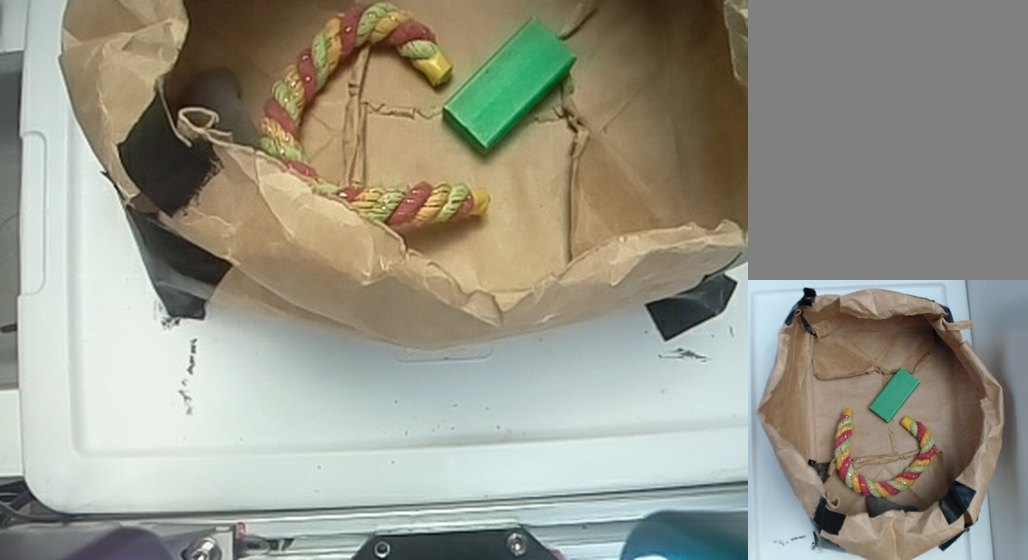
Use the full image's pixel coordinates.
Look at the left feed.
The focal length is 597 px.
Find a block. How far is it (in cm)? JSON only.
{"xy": [507, 84], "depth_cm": 27.1}
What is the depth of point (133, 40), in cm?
18.0
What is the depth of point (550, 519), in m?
0.273
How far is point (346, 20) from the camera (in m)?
0.271
